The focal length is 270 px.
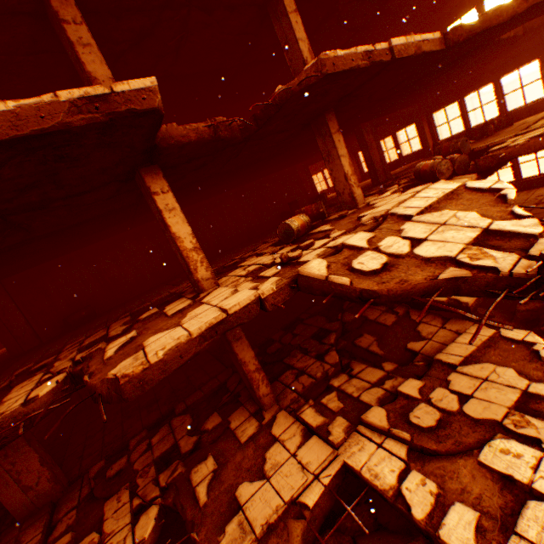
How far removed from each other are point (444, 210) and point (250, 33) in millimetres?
7425

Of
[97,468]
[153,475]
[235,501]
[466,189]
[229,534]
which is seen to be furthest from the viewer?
[97,468]

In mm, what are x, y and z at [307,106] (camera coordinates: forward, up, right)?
(6039, 3671, 783)

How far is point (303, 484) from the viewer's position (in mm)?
4324

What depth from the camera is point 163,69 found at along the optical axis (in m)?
7.62

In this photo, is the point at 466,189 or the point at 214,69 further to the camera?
the point at 214,69

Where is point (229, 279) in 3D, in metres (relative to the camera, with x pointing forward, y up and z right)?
(5.93, -0.16, -0.92)

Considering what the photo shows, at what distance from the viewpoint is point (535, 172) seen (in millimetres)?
42125

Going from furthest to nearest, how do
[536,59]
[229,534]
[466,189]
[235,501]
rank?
[536,59]
[466,189]
[235,501]
[229,534]

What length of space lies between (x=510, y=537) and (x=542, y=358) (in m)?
3.62

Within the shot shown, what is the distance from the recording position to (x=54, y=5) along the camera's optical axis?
14.6 feet

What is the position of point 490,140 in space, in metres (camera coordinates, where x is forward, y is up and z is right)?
(9.46, 4.57, 7.58)

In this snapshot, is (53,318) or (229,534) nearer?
(229,534)

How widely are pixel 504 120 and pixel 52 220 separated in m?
15.8

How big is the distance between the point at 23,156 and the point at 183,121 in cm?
943

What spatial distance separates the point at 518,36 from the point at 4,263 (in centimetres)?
1696

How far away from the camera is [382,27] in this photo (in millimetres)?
10969

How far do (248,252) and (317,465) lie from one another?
252 inches

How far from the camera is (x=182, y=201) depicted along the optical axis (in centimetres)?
1047

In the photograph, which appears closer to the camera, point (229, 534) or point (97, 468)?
point (229, 534)

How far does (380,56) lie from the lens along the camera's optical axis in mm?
5430

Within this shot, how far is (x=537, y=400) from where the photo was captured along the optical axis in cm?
435

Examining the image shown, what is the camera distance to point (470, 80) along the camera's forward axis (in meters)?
12.1
